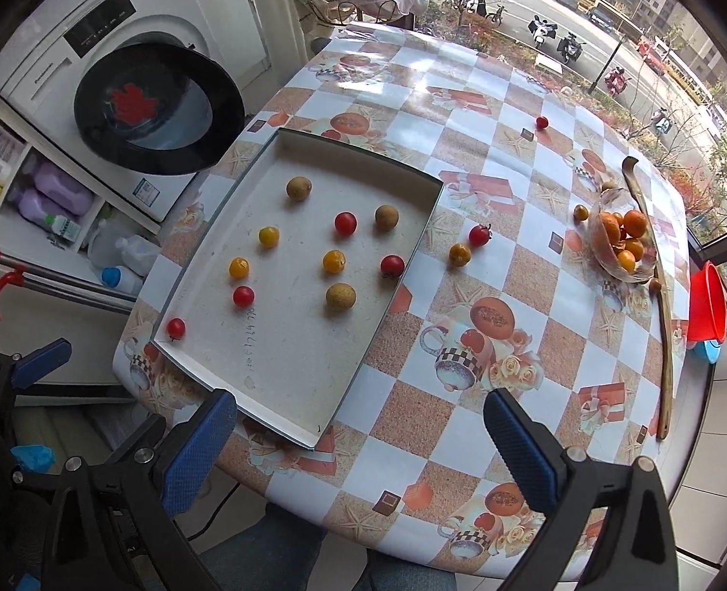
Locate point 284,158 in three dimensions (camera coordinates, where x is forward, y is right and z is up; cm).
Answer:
(33.5, -9.9, 17.4)

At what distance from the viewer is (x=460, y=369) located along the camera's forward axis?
0.909 ft

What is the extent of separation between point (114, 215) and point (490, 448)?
46.20 inches

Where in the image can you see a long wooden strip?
(667,345)

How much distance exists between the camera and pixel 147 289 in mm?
305

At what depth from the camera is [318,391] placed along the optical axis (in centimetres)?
27.3

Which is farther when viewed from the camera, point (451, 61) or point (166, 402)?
point (451, 61)

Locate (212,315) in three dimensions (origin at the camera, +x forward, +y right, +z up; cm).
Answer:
(29.1, -16.3, -2.0)

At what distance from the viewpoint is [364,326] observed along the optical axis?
0.938 ft

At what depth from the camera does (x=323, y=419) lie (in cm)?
26.7

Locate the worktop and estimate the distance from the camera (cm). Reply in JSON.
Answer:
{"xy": [549, 181], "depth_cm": 32.4}

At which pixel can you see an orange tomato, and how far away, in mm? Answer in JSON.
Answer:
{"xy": [459, 254], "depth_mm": 285}

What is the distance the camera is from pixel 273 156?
330 mm

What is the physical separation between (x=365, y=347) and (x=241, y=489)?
813mm

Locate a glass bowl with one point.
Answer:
(617, 255)

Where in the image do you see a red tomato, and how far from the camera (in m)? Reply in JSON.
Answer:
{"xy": [479, 234], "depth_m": 0.291}

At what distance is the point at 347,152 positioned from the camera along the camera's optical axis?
1.011 ft

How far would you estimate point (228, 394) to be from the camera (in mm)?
101

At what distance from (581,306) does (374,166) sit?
296 mm

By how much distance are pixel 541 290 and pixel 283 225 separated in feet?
0.983

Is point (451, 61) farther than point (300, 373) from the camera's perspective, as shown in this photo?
Yes
